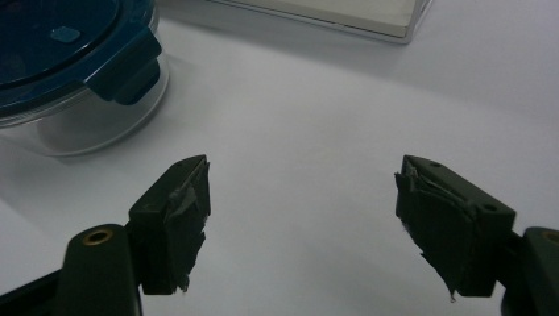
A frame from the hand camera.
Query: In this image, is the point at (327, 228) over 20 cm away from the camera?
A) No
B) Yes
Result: A
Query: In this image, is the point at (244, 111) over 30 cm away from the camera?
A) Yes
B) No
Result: B
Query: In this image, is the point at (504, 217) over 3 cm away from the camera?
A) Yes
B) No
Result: A
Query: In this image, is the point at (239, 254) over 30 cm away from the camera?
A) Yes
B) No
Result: B
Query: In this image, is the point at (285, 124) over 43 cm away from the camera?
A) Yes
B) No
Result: B
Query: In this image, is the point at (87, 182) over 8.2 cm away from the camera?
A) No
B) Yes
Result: B
